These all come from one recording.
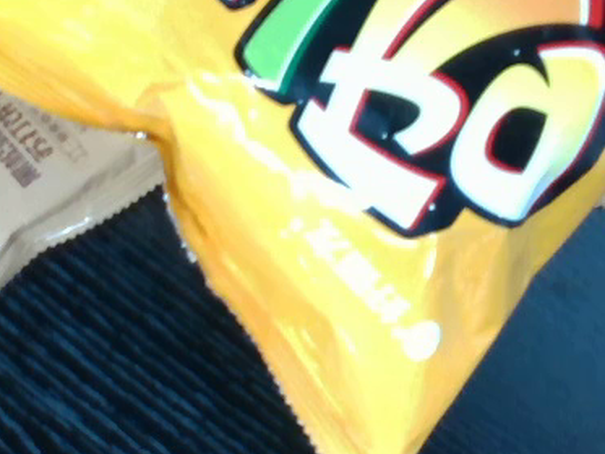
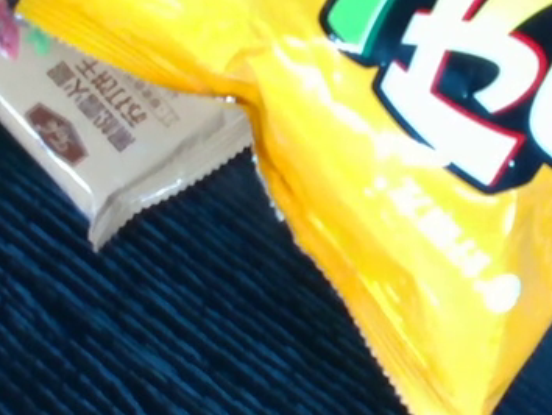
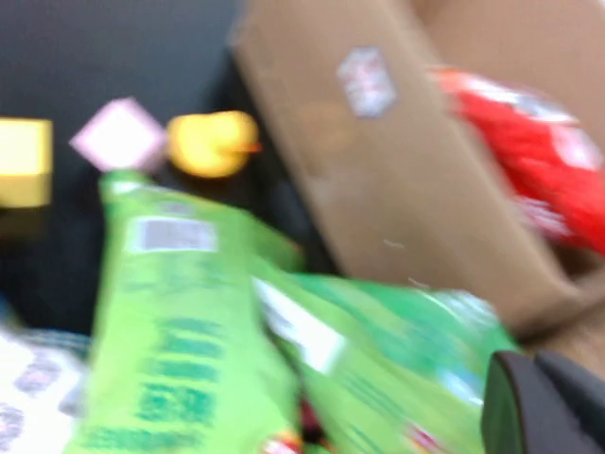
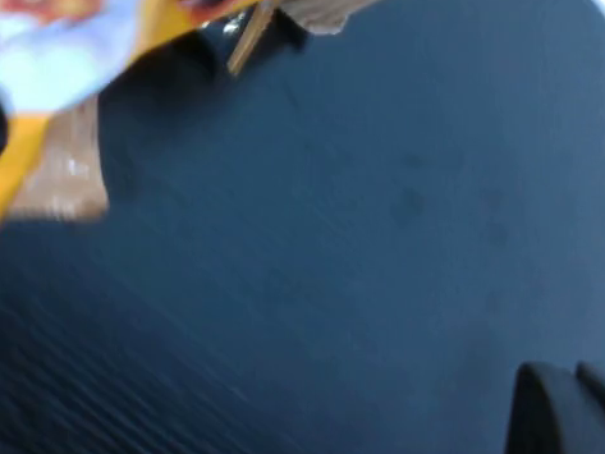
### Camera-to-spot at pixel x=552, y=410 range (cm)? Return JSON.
{"value_cm": 10.2}

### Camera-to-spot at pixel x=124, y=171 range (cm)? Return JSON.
{"value_cm": 27.0}

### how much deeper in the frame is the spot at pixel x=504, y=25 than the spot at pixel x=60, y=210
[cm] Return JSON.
{"value_cm": 15.3}

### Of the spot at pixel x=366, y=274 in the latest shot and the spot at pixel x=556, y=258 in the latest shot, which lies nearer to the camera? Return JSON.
{"value": "spot at pixel x=366, y=274 in the latest shot"}

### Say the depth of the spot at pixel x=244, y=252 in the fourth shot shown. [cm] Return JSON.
{"value_cm": 29.1}

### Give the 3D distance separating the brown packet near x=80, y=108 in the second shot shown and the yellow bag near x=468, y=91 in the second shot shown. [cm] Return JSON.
{"value_cm": 11.5}

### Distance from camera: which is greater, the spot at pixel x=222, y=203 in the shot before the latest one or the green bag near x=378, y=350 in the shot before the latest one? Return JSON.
{"value": "spot at pixel x=222, y=203 in the shot before the latest one"}

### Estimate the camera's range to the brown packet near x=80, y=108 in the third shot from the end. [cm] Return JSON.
{"value_cm": 27.5}

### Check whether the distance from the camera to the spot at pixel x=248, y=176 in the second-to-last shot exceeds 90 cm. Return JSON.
{"value": false}

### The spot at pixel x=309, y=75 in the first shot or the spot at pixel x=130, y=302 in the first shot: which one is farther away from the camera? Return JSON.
{"value": "spot at pixel x=130, y=302 in the first shot"}

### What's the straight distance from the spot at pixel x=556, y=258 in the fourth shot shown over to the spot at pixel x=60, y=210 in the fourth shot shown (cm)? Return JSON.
{"value_cm": 24.6}

